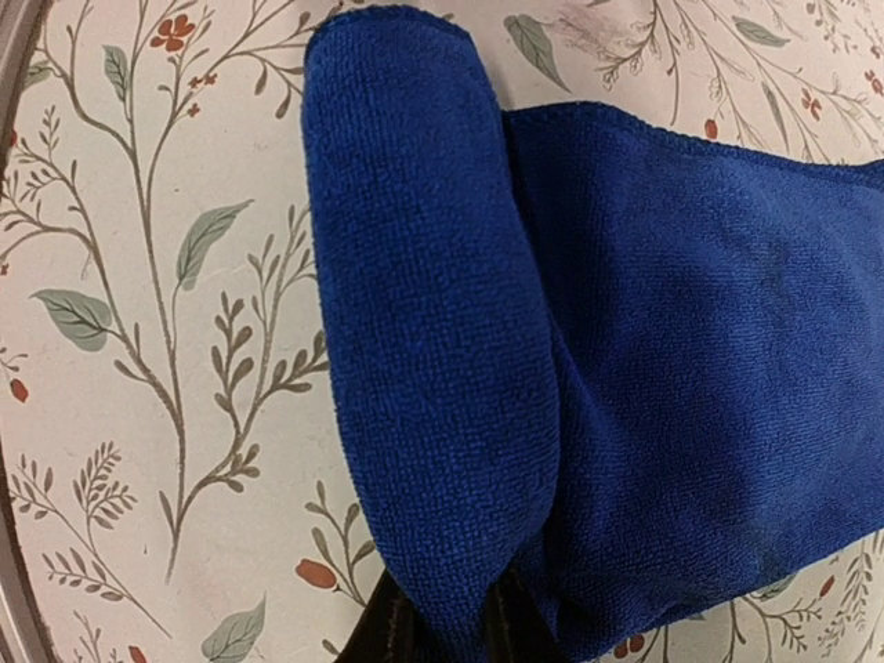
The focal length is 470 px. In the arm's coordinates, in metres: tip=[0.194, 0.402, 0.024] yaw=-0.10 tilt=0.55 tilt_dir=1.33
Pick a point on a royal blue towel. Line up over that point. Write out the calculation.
Royal blue towel: pixel (605, 323)
Where the gripper would land: (444, 544)
Gap right in the picture ≈ 0.039 m
Gap up in the picture ≈ 0.054 m
Picture right, in the arm's axes = (cos(yaw), sin(yaw)) = (cos(-0.10), sin(-0.10)) = (0.995, -0.100)
Picture up, in the arm's axes = (-sin(yaw), cos(yaw)) = (0.100, 0.995)
Move = gap right × picture right + gap up × picture up = 0.039 × (0.995, -0.100) + 0.054 × (0.100, 0.995) = (0.044, 0.050) m
Target = tip + move = (0.194, 0.402) + (0.044, 0.050) = (0.238, 0.452) m
Distance to move = √(0.044² + 0.050²) = 0.067 m
Already lined up (within 0.02 m)? 0.067 ≥ 0.02, so no
